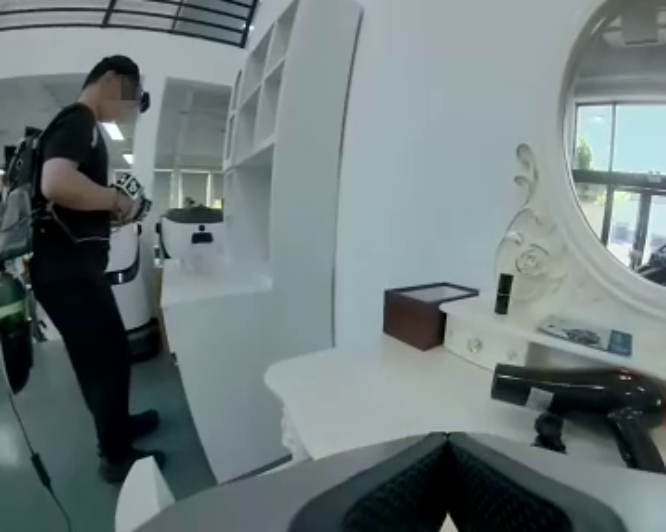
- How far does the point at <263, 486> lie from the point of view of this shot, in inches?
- 2.8 inches.
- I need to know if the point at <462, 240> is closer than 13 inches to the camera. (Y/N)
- N.
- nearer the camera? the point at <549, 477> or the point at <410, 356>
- The point at <549, 477>.
